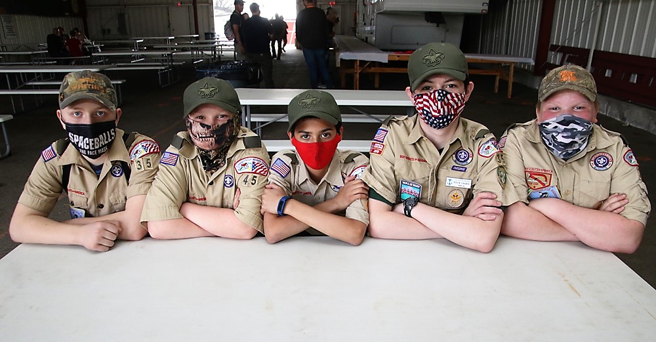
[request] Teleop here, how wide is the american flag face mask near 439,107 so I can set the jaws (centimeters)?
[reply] About 14.2 cm, judging by the image.
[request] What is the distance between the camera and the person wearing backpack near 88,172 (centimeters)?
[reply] 173.5 cm, roughly.
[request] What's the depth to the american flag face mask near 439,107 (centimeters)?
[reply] About 160.7 cm.
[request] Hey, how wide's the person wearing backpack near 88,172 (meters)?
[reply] roughly 0.363 m
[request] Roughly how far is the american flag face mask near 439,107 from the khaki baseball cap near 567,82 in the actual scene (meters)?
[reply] About 0.391 m.
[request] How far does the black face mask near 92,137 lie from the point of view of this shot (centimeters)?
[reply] Estimated at 165.7 cm.
